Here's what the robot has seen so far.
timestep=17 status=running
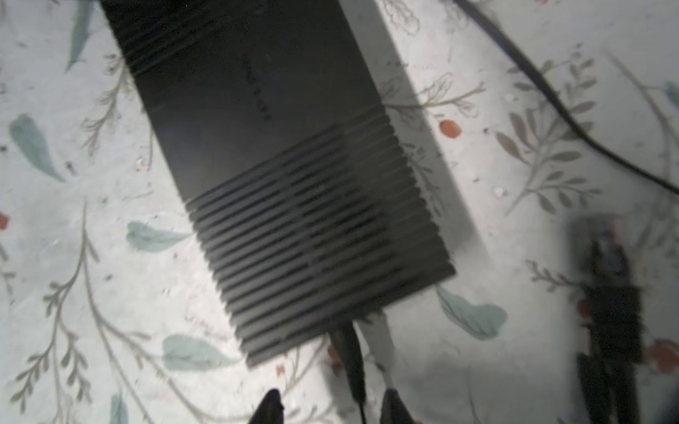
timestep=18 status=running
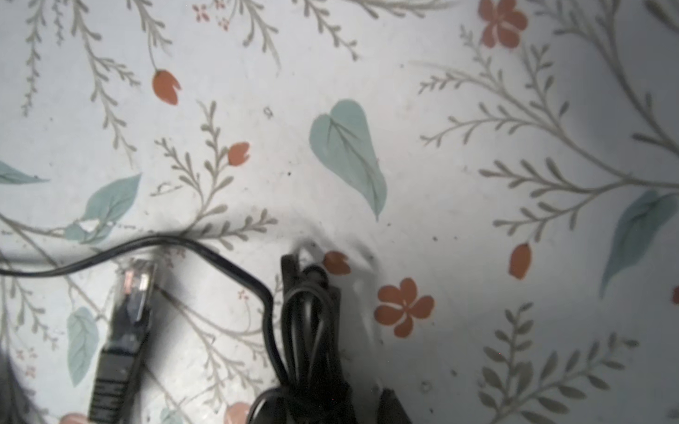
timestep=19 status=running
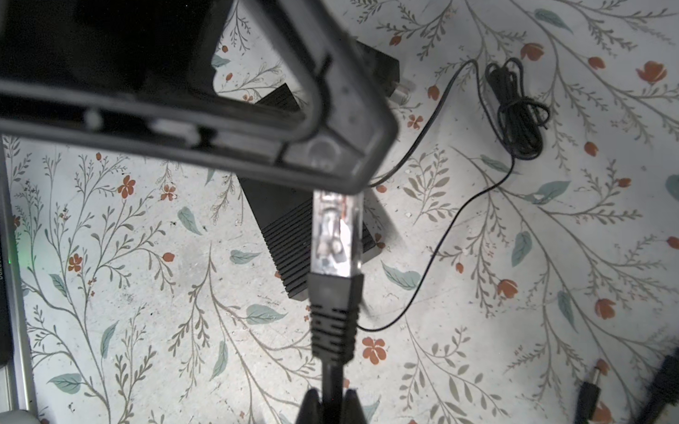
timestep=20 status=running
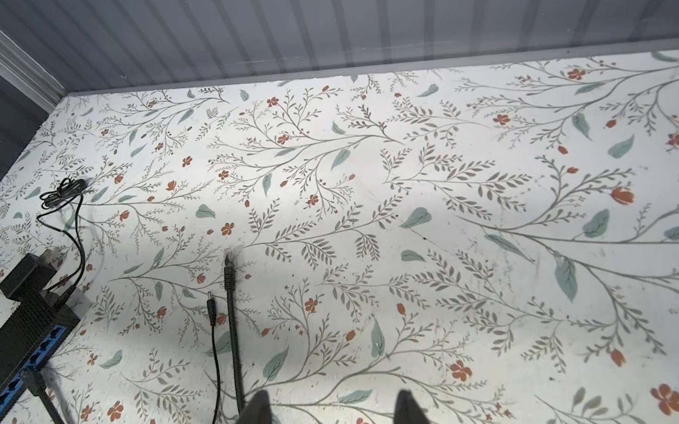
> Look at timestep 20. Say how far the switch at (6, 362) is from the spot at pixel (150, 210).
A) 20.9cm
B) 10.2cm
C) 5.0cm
A)
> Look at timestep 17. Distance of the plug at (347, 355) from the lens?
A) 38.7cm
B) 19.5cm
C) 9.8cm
C)
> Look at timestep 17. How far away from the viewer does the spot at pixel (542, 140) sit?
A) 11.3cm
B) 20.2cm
A)
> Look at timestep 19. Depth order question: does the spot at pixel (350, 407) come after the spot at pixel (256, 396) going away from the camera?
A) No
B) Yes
A)
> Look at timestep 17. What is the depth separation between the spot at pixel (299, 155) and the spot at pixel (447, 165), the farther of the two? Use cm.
2.4cm
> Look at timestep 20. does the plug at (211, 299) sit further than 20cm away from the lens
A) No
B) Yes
B)
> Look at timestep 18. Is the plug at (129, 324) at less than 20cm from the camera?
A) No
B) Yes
B)
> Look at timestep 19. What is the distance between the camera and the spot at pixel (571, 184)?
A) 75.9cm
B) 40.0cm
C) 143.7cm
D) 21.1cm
D)
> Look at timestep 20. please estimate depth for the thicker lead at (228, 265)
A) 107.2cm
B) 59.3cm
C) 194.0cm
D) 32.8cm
D)
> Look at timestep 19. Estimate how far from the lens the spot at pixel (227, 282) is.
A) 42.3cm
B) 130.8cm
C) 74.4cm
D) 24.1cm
D)
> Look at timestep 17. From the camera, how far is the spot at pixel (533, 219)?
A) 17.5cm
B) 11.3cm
B)
